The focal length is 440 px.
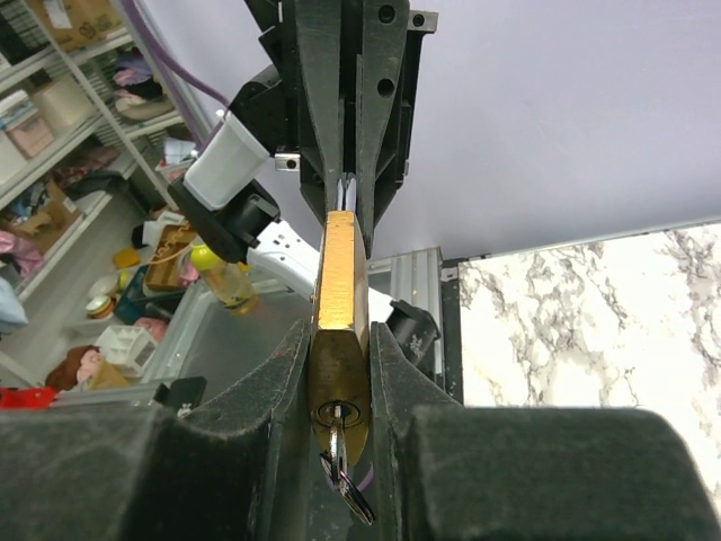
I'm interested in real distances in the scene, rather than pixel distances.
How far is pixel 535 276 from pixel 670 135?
0.283 m

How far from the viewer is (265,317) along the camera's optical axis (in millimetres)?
871

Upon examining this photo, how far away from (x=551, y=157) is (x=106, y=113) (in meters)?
2.202

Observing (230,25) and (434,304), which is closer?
(230,25)

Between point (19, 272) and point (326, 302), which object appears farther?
point (19, 272)

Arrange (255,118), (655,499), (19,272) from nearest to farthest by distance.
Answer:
(655,499), (255,118), (19,272)

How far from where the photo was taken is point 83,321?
2168 mm

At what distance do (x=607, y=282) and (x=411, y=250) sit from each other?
1.127ft

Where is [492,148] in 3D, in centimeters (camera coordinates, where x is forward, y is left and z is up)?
(69.2, -20.3, 19.5)

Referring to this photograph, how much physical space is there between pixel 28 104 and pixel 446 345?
2146 millimetres

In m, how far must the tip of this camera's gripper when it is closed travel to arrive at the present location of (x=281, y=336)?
0.691

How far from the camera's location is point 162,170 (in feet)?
7.434

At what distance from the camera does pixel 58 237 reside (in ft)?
6.399

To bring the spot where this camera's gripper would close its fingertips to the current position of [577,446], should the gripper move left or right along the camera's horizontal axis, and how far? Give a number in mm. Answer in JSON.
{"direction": "right", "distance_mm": 22}

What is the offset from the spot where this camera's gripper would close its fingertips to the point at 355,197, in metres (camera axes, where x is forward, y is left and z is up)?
(0.049, -0.002, 0.053)

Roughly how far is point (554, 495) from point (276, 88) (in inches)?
13.50

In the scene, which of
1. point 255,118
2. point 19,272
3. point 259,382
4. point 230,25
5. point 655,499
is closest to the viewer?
point 655,499

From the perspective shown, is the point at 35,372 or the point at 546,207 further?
the point at 35,372

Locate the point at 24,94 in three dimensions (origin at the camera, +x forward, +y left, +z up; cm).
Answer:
(186.0, 144.3, 76.0)

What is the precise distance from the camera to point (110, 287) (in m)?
2.326

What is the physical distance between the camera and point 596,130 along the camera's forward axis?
0.655 meters

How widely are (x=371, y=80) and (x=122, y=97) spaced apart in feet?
7.619

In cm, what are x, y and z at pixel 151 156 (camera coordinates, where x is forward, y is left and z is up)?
(233.9, 112.8, 62.2)

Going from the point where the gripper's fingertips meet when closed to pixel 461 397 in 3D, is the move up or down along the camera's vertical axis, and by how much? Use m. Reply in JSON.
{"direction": "down", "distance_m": 0.154}

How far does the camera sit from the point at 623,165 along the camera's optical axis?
689 millimetres

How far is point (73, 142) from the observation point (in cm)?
205.5

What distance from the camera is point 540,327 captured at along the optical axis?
2.145 feet
